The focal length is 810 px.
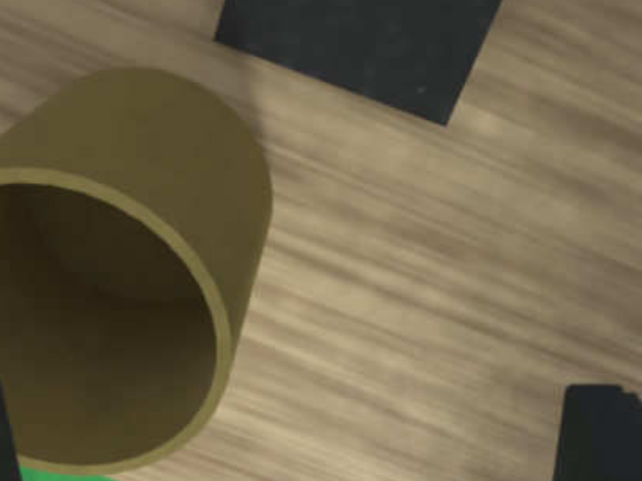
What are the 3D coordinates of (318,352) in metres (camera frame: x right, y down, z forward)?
(-0.001, 0.035, 0.257)

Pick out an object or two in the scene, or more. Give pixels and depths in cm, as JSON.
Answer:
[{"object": "mug", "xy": [87, 269], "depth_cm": 24.4}]

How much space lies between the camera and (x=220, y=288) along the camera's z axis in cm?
16.1

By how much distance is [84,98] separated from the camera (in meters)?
0.194

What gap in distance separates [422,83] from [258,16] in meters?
0.045

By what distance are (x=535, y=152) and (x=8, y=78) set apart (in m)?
0.146

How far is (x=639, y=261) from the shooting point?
238mm

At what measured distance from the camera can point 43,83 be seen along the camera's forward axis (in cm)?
22.5

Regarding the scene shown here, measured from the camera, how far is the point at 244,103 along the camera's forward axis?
22.4 centimetres

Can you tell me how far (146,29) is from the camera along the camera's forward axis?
217mm

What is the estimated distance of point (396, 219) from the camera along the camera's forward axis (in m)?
0.236

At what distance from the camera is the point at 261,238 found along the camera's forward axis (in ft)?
0.693

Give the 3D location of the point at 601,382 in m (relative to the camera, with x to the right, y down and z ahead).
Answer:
(0.089, 0.045, 0.256)
